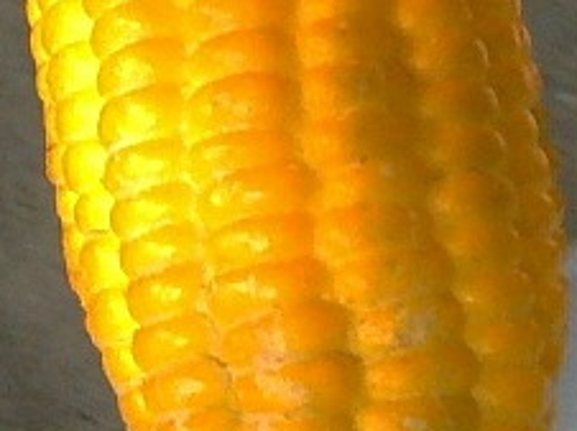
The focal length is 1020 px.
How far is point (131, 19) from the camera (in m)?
0.080
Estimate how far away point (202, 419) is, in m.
0.074
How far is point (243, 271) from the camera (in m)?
0.073
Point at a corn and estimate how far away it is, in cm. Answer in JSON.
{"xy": [299, 156], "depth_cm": 7.4}
